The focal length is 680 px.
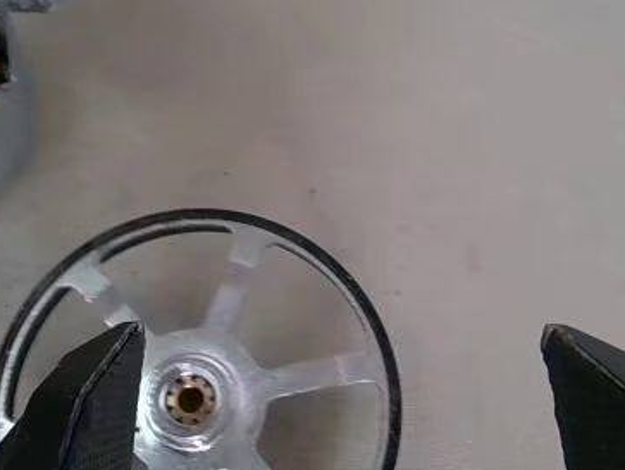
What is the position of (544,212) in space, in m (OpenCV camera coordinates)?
(0.067, -0.006, 0.200)

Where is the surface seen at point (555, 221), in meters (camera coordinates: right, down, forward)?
(0.069, -0.004, 0.198)

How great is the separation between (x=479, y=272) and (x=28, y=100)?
0.440ft

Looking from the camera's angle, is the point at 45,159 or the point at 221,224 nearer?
the point at 221,224

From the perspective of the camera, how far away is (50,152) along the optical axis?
0.635 feet

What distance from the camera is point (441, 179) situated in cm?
20.3

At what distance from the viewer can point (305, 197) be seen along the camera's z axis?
0.631ft

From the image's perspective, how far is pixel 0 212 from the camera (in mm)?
180

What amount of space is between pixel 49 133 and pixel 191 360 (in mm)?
97

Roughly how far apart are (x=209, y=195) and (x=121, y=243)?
4.7 cm

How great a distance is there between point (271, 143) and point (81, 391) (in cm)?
13.4

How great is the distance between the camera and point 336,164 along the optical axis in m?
0.201

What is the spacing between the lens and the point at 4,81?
7.10 inches

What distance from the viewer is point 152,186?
188mm

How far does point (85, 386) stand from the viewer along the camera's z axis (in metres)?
0.079

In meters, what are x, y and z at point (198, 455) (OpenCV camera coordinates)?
(-0.023, 0.044, 0.134)

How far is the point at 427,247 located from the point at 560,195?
0.047 metres

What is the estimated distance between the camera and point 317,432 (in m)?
0.149

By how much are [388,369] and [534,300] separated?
0.176ft
